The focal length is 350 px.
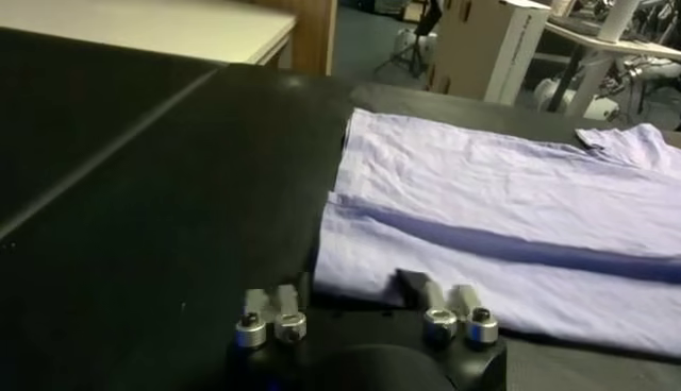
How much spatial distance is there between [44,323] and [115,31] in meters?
0.681

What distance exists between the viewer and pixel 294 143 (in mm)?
396

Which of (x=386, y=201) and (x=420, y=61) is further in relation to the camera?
(x=420, y=61)

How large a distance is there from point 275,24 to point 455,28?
35.18 inches

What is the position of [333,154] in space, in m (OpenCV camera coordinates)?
(-0.008, -0.046, 0.387)

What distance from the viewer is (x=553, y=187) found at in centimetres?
38.6

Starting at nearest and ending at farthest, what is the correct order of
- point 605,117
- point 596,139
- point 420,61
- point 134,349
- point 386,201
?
point 134,349 → point 386,201 → point 596,139 → point 605,117 → point 420,61

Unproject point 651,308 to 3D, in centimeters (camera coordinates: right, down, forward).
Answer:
(22.8, 8.2, 25.4)

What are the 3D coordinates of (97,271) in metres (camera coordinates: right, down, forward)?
(-0.159, 0.049, 0.227)

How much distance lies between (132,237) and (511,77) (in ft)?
3.976

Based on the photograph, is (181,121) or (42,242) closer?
(42,242)

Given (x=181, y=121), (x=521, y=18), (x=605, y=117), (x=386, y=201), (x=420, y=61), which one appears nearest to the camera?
(x=386, y=201)

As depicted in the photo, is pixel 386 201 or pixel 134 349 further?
pixel 386 201

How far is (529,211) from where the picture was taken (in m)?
0.341

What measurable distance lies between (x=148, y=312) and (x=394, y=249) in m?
0.170

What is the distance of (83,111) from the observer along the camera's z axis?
40.1cm

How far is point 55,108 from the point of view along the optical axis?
15.57 inches

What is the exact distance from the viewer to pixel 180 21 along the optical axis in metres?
0.805

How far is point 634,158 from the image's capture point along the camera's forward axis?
474 millimetres

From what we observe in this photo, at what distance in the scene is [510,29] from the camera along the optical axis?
3.449 feet

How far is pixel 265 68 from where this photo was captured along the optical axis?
58.0 centimetres

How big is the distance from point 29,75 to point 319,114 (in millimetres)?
385

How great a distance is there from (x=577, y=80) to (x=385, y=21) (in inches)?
128.55
